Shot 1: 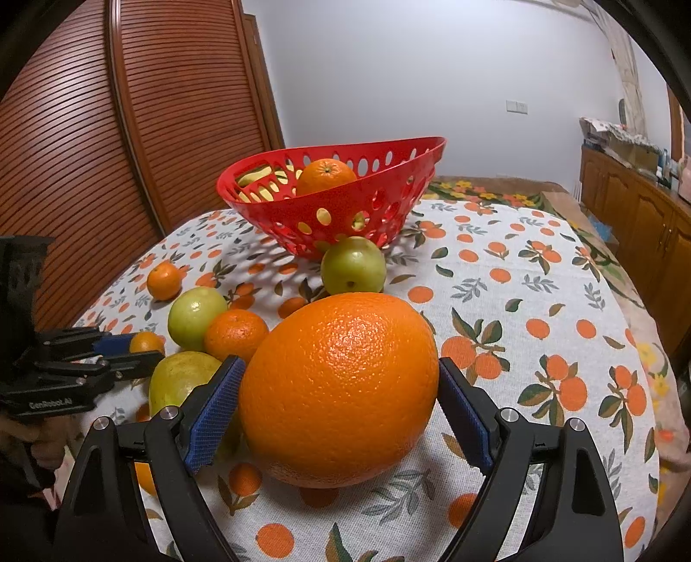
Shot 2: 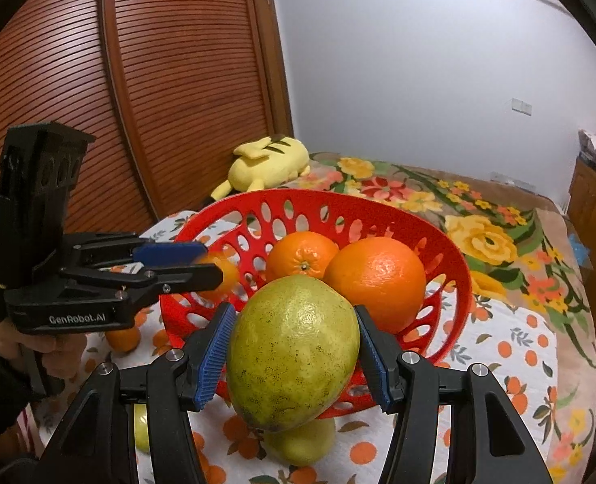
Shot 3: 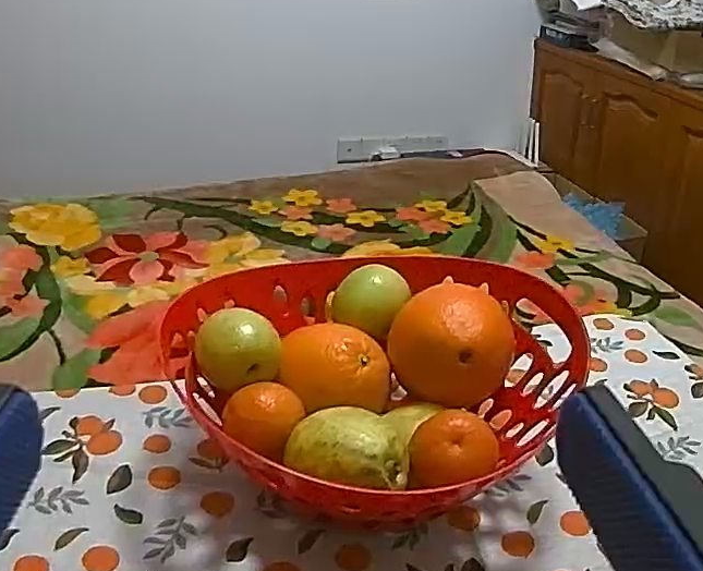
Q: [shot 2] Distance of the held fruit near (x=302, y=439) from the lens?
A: about 4.9 in
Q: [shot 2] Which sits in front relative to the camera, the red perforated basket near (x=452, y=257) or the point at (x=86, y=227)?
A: the red perforated basket near (x=452, y=257)
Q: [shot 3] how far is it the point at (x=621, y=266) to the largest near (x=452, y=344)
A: about 40.2 in
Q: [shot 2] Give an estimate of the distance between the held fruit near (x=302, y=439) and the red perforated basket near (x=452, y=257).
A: about 6.7 in
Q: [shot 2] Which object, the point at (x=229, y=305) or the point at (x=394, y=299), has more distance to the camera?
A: the point at (x=394, y=299)
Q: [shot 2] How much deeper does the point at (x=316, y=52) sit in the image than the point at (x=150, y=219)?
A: about 31.3 in
